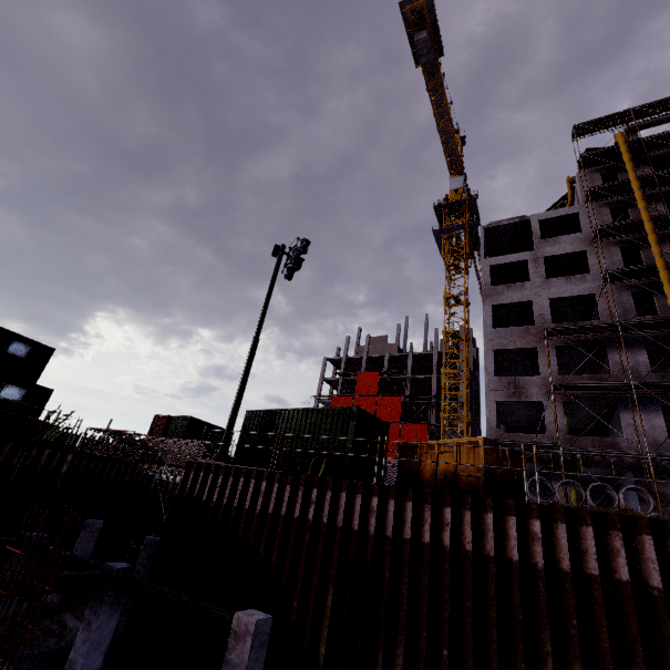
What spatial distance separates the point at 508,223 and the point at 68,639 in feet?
126

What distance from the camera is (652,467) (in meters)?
18.0

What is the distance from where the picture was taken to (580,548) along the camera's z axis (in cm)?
766

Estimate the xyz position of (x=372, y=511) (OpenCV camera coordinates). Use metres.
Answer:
(1.04, 4.93, 9.92)

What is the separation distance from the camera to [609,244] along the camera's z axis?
26171 millimetres

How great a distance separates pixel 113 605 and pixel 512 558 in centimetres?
1052

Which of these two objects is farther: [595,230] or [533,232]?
[533,232]

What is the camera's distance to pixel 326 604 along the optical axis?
9.42 meters

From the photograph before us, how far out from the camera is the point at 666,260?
71.6ft

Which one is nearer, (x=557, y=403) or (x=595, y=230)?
(x=557, y=403)

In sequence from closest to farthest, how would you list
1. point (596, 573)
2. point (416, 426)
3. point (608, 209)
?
point (596, 573), point (608, 209), point (416, 426)

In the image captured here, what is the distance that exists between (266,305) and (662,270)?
78.9 feet

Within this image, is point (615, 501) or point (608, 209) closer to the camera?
point (615, 501)

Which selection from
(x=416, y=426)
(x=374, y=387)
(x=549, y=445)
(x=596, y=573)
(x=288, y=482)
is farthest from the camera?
(x=374, y=387)

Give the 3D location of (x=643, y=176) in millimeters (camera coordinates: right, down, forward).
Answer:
(22737, -11635, 25666)

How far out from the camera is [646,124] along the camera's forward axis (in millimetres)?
29427

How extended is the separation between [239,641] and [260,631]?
45 cm

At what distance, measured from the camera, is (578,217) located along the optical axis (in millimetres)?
29619

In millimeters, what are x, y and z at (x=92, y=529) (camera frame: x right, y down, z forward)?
(-12514, 10067, 18539)

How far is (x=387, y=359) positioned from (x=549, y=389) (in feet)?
116

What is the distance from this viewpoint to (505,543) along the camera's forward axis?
27.3 feet

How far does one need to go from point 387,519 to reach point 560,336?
1957cm

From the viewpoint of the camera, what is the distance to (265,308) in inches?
687
